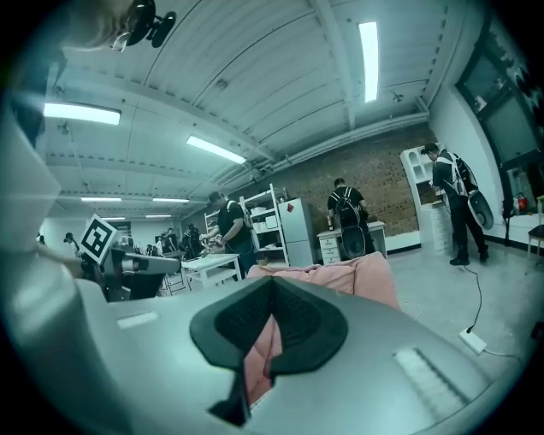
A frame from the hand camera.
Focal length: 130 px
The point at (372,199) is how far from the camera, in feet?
7.2 ft
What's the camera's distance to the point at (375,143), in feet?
6.7 ft
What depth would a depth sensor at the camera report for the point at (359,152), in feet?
7.4 ft
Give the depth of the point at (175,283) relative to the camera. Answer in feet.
8.2 ft
